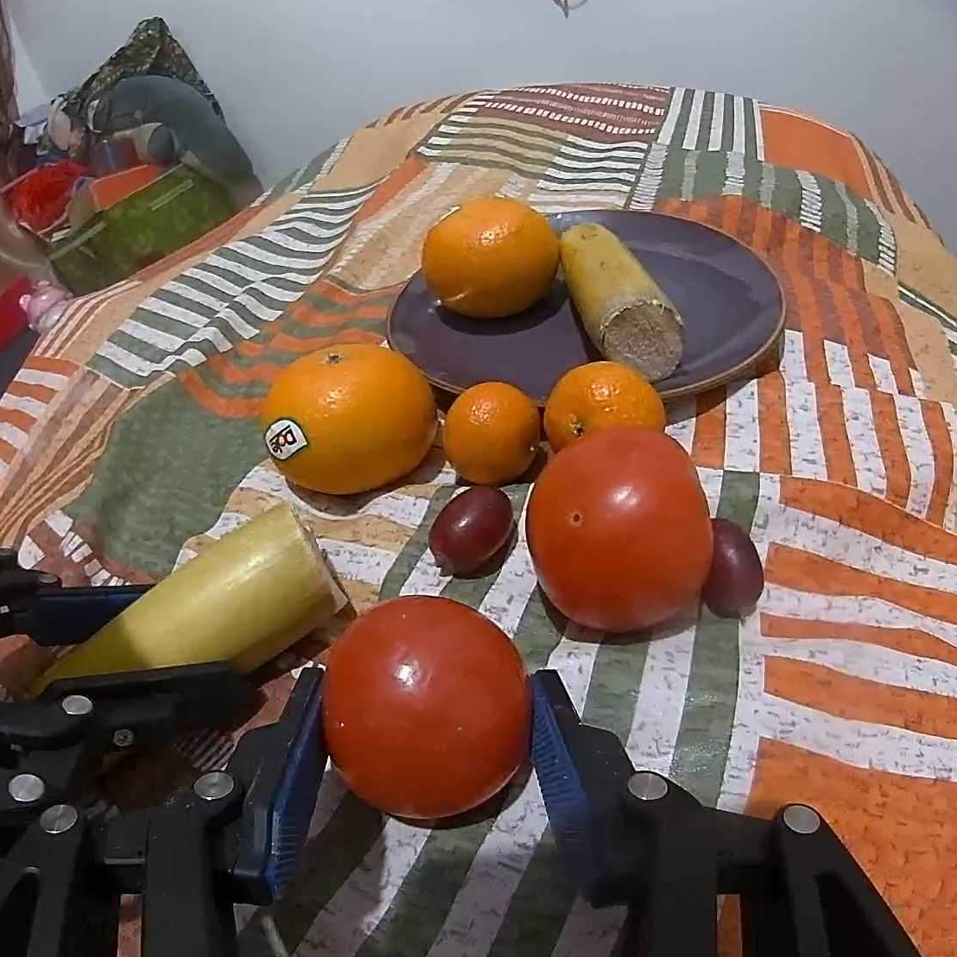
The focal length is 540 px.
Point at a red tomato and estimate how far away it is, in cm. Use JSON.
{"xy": [423, 699], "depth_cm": 9.4}
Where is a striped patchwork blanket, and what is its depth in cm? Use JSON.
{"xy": [884, 531], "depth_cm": 12.7}
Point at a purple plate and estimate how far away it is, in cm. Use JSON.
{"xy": [725, 293], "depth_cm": 19.9}
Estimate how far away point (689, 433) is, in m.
0.166
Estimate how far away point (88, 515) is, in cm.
20.3
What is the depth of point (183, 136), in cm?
105.2
